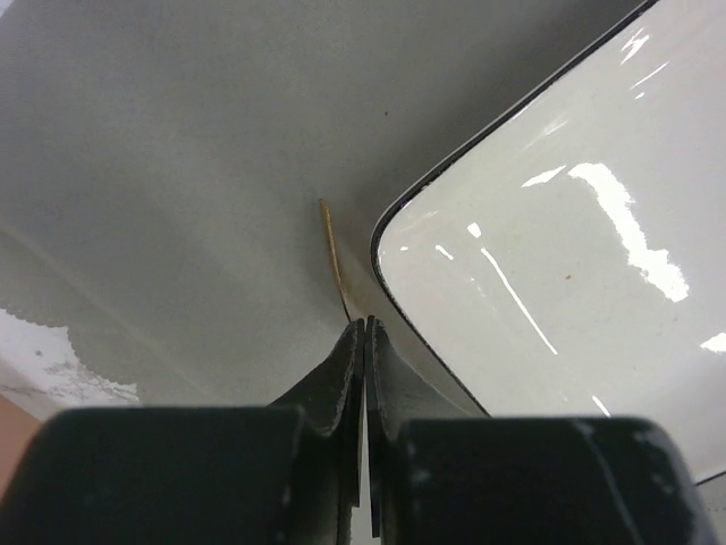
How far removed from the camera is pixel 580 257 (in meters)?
0.153

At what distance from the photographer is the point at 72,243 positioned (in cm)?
17.3

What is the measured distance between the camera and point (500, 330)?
163 millimetres

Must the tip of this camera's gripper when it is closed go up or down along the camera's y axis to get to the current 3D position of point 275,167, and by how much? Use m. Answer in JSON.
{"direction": "up", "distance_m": 0.056}

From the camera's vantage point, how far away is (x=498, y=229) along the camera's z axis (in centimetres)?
15.1

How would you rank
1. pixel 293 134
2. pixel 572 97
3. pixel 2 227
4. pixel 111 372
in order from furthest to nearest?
pixel 111 372
pixel 2 227
pixel 293 134
pixel 572 97

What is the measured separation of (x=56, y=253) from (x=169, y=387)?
74 millimetres

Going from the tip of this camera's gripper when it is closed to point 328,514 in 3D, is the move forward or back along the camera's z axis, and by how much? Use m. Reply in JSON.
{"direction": "back", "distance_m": 0.092}

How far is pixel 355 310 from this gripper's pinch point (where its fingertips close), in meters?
0.029

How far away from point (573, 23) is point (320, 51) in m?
0.078

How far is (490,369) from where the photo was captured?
0.165 m

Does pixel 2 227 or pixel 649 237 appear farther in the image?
pixel 2 227

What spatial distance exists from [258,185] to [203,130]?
26 mm

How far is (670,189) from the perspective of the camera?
13.9 centimetres

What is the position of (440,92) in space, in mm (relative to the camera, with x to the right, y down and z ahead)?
(23, -59, 145)

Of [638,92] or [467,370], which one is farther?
[467,370]

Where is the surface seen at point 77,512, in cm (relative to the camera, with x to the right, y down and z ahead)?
(-1.9, 1.6, 2.9)

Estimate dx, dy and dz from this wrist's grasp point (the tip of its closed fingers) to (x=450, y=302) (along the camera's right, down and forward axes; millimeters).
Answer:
(30, -9, 6)

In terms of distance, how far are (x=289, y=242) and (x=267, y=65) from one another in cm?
6.1

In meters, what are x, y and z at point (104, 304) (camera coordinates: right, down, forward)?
(-0.110, 0.013, 0.184)

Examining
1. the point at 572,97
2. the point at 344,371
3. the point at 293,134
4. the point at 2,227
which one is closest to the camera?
the point at 344,371

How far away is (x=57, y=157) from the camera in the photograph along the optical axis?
161 millimetres

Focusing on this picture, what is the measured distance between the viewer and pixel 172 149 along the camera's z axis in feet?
0.515

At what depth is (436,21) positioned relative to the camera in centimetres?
13.7

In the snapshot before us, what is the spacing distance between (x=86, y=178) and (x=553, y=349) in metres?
0.185

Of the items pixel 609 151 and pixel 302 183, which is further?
pixel 302 183

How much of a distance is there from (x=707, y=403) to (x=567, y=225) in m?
0.090
